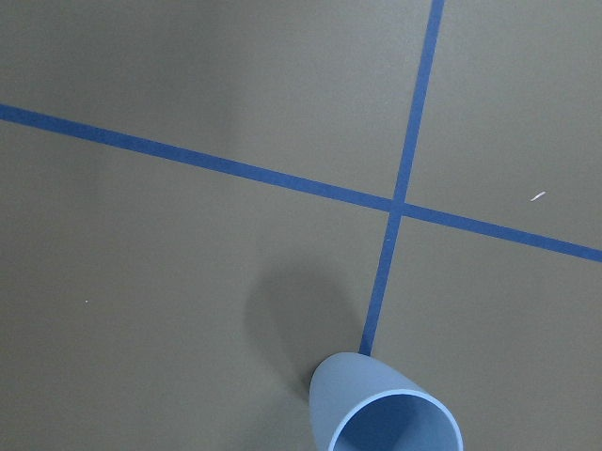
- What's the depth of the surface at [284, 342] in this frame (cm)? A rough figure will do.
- The depth of the surface at [284, 342] is 33 centimetres.
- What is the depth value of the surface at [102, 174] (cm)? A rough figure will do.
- The camera sees the surface at [102, 174] at a depth of 30 centimetres.
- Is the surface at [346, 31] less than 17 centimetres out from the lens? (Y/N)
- N.
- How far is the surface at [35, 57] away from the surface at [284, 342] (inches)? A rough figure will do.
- The real-world distance between the surface at [35, 57] and the surface at [284, 342] is approximately 10 inches.
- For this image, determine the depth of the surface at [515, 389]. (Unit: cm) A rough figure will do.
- From where the picture was taken, the surface at [515, 389] is about 37 centimetres away.
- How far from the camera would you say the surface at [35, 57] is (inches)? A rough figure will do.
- The camera is separated from the surface at [35, 57] by 11 inches.
